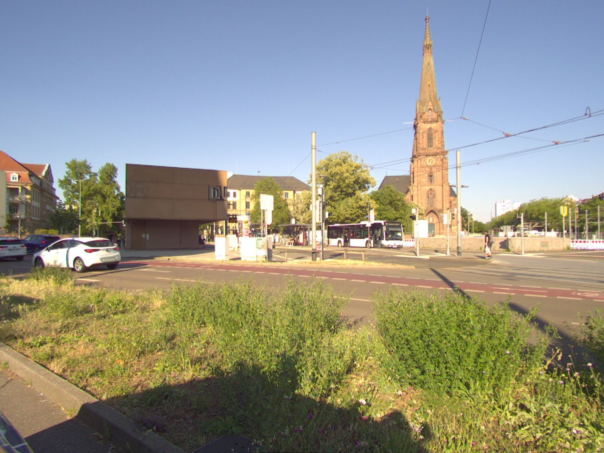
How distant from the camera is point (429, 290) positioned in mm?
10592

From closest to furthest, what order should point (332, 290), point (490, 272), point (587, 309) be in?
point (587, 309) < point (332, 290) < point (490, 272)

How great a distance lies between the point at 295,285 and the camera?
11480 mm

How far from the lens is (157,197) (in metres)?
33.6

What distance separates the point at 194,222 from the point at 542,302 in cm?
3229

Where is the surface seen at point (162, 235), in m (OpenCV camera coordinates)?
(-13.88, 0.88, 37.03)

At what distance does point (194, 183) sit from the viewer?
35056 millimetres

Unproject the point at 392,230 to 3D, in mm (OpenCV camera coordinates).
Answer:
(9130, 353, 38672)

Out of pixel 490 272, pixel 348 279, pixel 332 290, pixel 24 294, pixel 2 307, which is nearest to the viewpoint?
pixel 2 307

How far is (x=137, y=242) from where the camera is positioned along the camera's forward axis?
3611 centimetres

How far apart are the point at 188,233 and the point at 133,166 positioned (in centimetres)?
876

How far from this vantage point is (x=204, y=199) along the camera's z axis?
35.4 meters

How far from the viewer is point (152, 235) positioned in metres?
36.6

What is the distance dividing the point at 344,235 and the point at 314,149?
81.1 ft

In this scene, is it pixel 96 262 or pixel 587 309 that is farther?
pixel 96 262

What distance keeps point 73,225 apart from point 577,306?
54.8m

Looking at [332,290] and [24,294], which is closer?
[24,294]

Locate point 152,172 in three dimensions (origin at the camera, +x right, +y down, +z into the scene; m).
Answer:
(-13.54, -4.74, 33.44)

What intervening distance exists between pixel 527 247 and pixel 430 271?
2607 cm

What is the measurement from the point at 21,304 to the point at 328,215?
1852 centimetres

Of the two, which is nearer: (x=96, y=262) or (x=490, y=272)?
(x=96, y=262)

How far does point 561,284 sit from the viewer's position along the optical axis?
40.5 feet

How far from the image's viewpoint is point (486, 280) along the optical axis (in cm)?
1331
